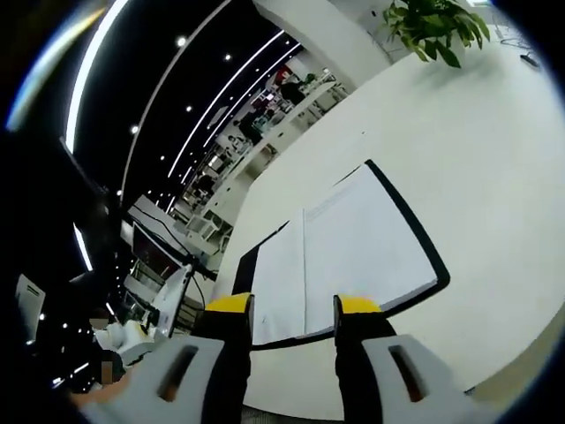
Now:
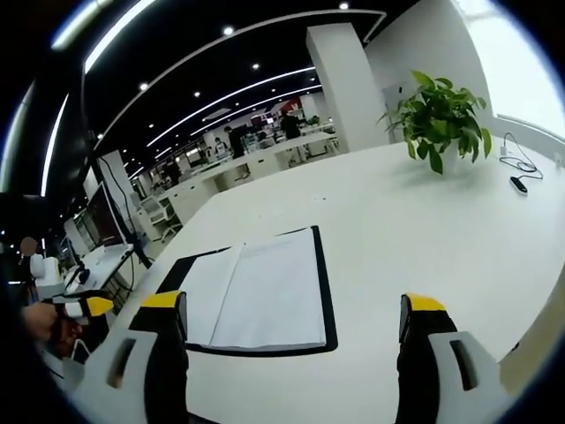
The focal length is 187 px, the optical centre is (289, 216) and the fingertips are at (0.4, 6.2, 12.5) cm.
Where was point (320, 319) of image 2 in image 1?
[421, 253]
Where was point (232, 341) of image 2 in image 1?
[330, 320]
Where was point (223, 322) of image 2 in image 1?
[313, 302]
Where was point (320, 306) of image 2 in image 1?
[414, 238]
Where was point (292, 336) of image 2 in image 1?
[397, 286]
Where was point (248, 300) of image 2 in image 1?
[332, 265]
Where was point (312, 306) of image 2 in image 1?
[406, 240]
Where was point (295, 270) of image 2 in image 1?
[369, 211]
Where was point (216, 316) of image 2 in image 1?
[303, 299]
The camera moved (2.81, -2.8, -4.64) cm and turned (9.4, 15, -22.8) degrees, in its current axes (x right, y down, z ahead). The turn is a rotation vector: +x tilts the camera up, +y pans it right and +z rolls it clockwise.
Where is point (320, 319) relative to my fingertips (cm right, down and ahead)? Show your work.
Match in image 1: (421, 253)
Lens distortion: too large to triangulate
Depth by eye ≈ 23.5 cm
Right of the camera ≈ 4.3 cm
Down from the camera ≈ 14.6 cm
From the fingertips = (right, down, depth) - fingertips = (4.3, 14.6, 23.5) - (0.4, 6.2, 12.5) = (3.9, 8.4, 11.0) cm
Between the fingers? no
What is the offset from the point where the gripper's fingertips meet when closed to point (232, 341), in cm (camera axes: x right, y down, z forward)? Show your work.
Match in image 1: (330, 320)
Lens distortion: too large to triangulate
Depth by eye ≈ 23.5 cm
Right of the camera ≈ -8.9 cm
Down from the camera ≈ 19.5 cm
From the fingertips = (right, down, depth) - fingertips = (-8.9, 19.5, 23.5) - (0.4, 6.2, 12.5) = (-9.3, 13.3, 11.0) cm
Between the fingers? no
